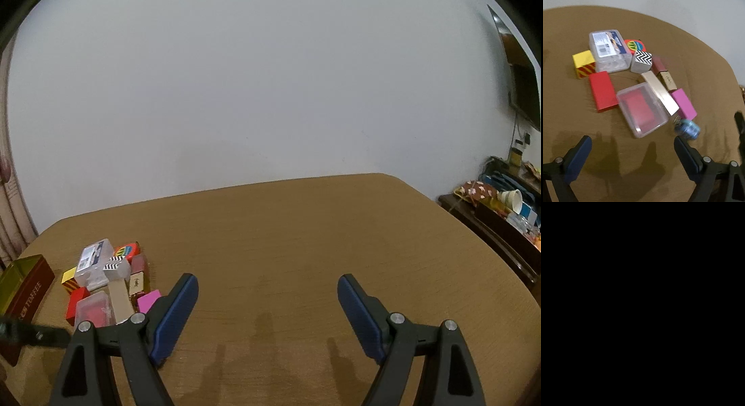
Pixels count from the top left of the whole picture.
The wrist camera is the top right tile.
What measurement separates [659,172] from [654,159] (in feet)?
0.08

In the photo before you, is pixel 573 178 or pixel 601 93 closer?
pixel 573 178

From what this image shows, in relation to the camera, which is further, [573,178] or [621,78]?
[621,78]

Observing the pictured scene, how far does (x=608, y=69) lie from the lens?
162 millimetres

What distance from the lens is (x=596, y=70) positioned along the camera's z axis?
15.3 cm

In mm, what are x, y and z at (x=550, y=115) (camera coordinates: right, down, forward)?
(-125, 19, 109)

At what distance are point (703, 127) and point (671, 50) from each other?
0.20 metres

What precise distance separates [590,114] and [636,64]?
10.4 centimetres

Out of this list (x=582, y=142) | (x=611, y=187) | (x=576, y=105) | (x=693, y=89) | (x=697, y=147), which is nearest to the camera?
(x=582, y=142)

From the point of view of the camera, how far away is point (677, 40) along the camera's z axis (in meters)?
0.30

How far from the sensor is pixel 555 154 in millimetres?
93

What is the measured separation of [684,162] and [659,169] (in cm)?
7.3

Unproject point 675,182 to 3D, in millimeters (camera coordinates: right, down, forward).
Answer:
(54, 127, 134)

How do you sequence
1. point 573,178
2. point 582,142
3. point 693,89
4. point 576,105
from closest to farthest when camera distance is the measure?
1. point 573,178
2. point 582,142
3. point 576,105
4. point 693,89

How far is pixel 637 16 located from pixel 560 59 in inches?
12.20

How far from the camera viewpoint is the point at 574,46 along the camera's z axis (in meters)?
0.17

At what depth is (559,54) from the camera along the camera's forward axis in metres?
0.15

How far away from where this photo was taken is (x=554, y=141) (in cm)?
9.9

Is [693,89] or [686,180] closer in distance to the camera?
[686,180]

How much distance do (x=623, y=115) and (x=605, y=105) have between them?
28 mm

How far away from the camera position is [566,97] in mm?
128

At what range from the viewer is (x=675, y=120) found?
17.3 centimetres

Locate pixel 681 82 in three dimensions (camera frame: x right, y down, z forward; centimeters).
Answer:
(7.8, -3.8, 21.5)
